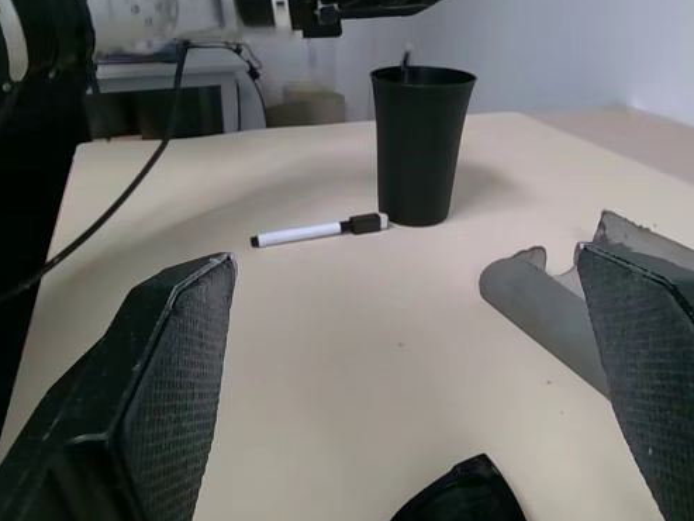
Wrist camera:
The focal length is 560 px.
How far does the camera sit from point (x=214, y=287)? 0.092 metres
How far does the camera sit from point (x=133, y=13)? 0.342 metres
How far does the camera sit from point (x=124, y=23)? 0.343 metres
